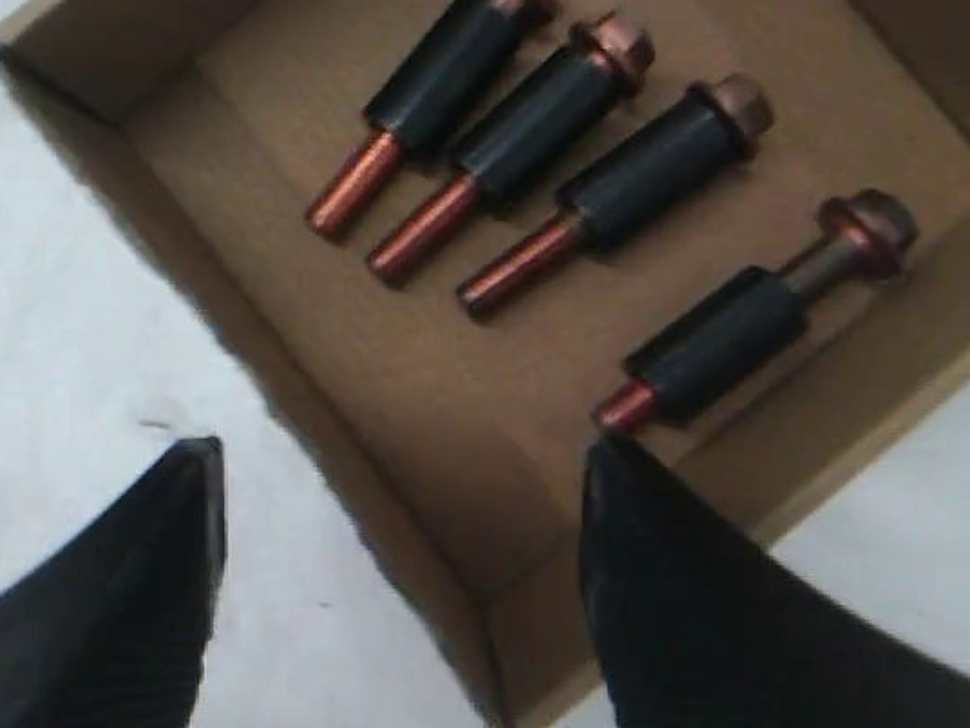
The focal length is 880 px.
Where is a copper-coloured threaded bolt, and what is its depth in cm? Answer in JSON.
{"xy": [451, 207], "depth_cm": 18.5}
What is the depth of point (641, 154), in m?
0.182
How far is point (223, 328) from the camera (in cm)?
15.4
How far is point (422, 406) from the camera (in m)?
0.188
